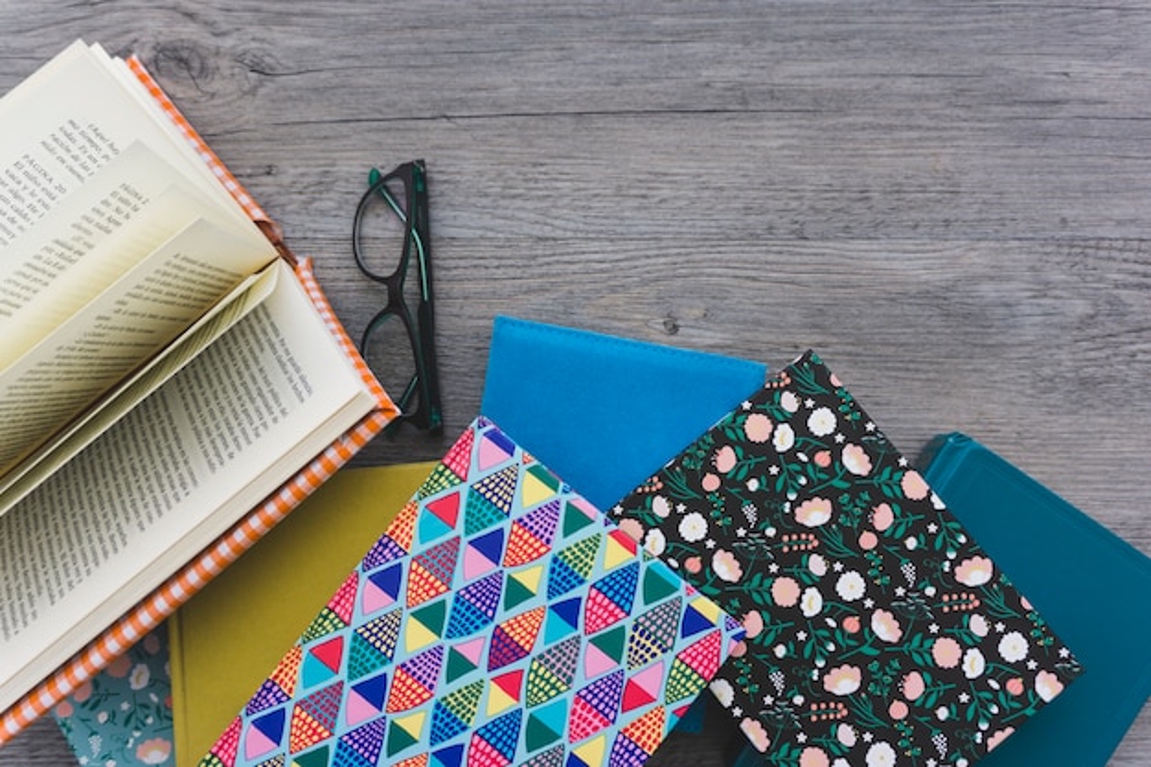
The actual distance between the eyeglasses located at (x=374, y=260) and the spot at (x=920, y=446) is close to 30.2 cm.
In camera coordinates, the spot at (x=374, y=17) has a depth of 79.2 cm.
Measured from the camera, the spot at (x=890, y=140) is 79.6 cm away.
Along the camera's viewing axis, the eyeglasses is 79.8 cm out.
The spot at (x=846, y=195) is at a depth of 79.6 cm.
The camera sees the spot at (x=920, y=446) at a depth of 79.6 cm.
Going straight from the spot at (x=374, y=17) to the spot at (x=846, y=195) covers 26.3 cm.
